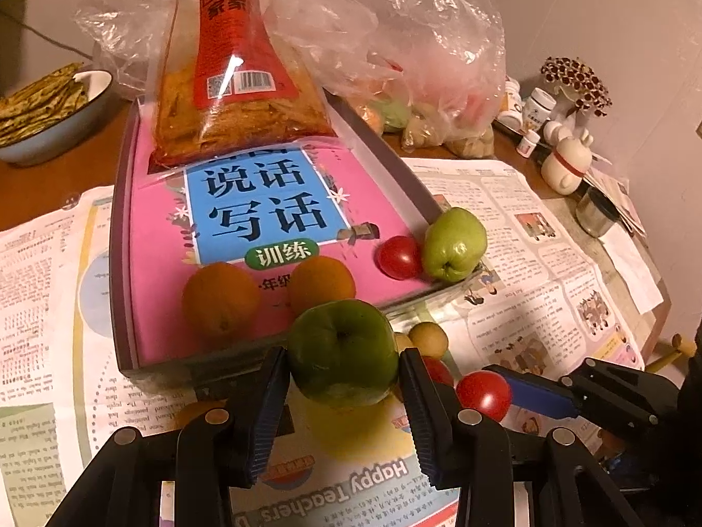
(1) Which vertical direction in the frame gets the dark green apple at (343, 354) over to the small tomato at (398, 258)?
Solution: up
(2) Measured from the dark green apple at (343, 354), is the pink booklet up or down in the camera frame?
Solution: up
(3) Toward the snack packet: must the pale green apple at (455, 245) shift left or right in the frame?
Solution: left
